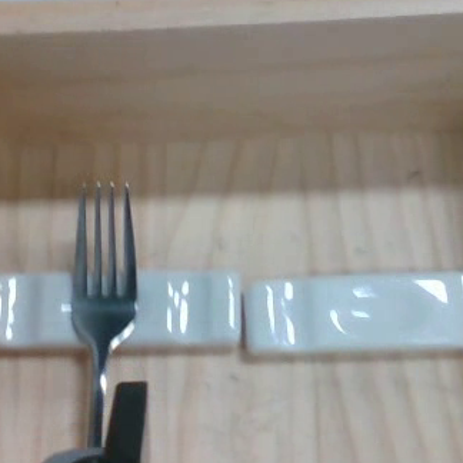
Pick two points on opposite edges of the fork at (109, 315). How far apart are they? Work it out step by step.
Actual span: about 2.7 cm
Endpoints: (72, 315), (135, 315)
Apparent span = 135 - 72 = 63 px
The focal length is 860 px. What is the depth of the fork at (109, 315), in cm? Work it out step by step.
Depth = focal length * actual span / apparent span = 860 * 2.7 / 63 = 36.9 cm
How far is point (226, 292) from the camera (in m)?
0.376
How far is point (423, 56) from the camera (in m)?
0.353
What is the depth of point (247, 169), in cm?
40.9
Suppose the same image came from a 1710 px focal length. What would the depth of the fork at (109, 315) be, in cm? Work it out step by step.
Depth = focal length * actual span / apparent span = 1710 * 2.7 / 63 = 73.3 cm
